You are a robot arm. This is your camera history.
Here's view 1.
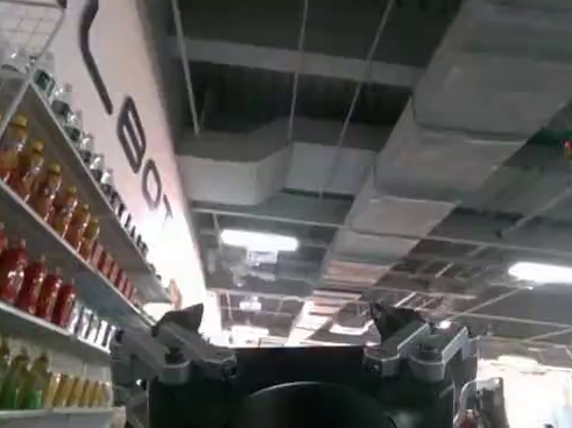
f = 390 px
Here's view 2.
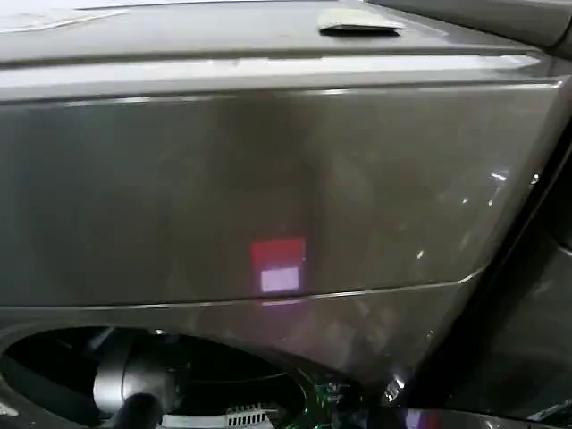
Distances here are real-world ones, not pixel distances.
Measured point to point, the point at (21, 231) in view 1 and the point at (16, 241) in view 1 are 3.5 cm apart.
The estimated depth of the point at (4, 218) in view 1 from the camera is 79.0 cm.
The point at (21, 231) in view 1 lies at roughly 84.7 cm from the camera.
